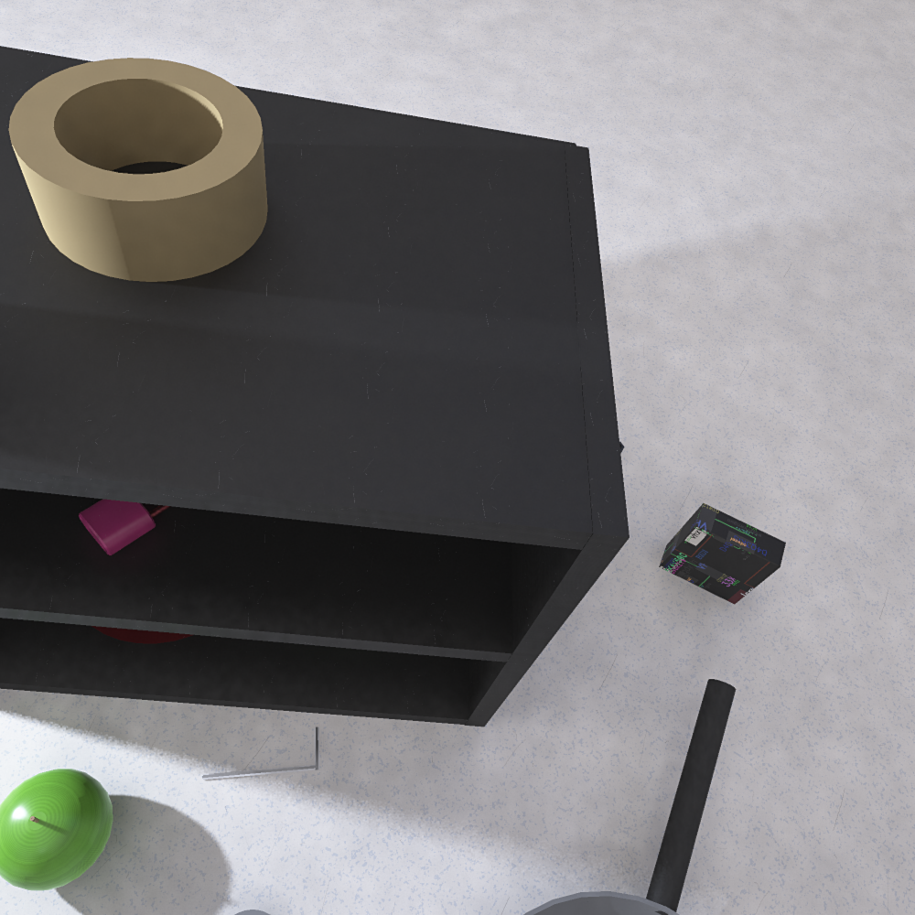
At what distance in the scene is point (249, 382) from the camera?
13.47 inches

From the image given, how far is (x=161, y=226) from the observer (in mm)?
341

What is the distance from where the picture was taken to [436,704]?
59.9 centimetres

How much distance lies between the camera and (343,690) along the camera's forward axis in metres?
0.593

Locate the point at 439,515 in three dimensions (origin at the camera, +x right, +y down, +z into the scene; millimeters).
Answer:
(-8, 25, 319)

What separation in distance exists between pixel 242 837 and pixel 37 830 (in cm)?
13.8

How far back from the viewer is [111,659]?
22.77 inches

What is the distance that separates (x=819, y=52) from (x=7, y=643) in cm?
158.4

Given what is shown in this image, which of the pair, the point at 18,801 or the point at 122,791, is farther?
the point at 122,791

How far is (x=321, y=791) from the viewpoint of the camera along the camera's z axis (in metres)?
0.566

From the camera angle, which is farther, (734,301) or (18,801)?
(734,301)

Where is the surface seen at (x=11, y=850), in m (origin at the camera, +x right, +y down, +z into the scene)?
(-0.279, 0.246, 0.463)

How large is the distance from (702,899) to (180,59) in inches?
46.49

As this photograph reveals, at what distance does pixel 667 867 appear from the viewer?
53.1cm

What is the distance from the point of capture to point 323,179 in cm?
42.9

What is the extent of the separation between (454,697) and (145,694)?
240 millimetres

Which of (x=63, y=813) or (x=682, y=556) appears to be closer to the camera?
(x=63, y=813)

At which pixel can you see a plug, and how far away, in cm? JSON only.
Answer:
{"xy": [118, 522], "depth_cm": 44.7}

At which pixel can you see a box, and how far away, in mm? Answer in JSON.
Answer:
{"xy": [722, 554], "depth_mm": 662}
